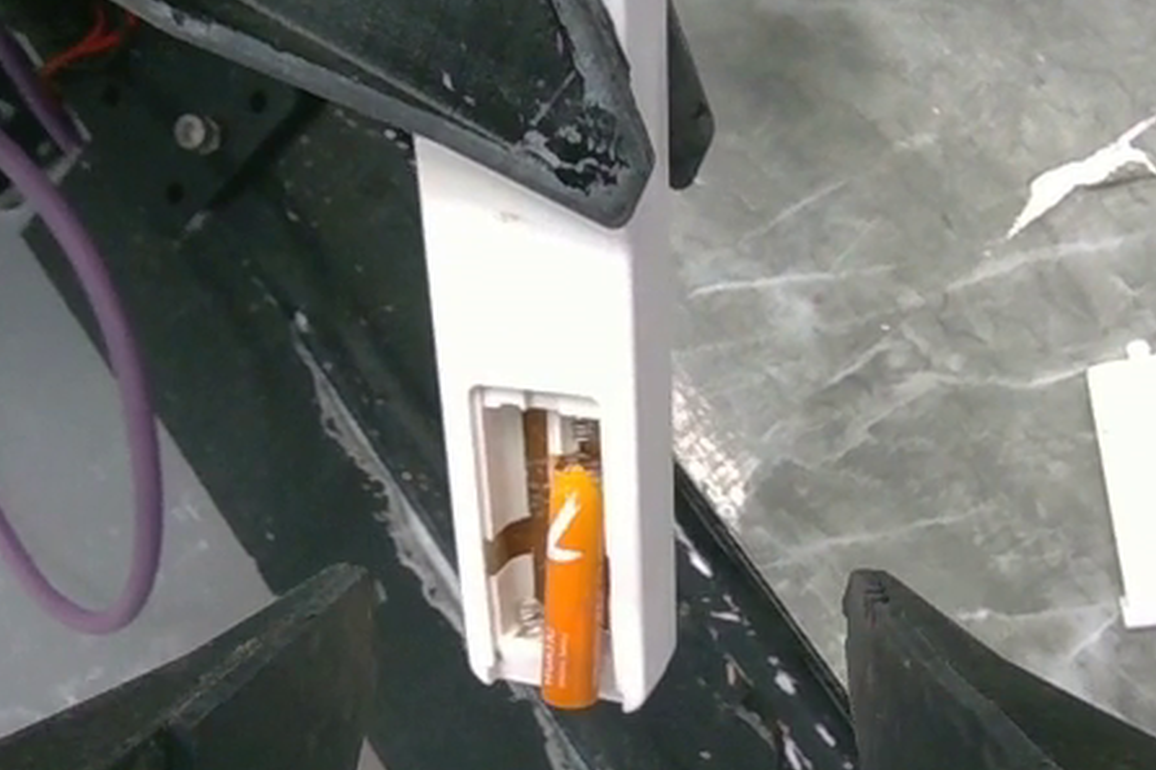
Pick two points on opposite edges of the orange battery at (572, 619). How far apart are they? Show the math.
True size ≈ 4.3 cm
Edge pixels: (572, 465), (572, 709)
Apparent size = 709 − 465 = 244 px
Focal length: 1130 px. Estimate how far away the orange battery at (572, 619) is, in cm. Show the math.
Depth = focal length × true size / apparent size = 1130 × 4.3 / 244 = 19.9 cm
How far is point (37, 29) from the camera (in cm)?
33.6
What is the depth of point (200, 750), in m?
0.091
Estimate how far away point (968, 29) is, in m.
0.269
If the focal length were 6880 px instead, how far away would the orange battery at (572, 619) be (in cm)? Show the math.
Depth = focal length × true size / apparent size = 6880 × 4.3 / 244 = 121.2 cm
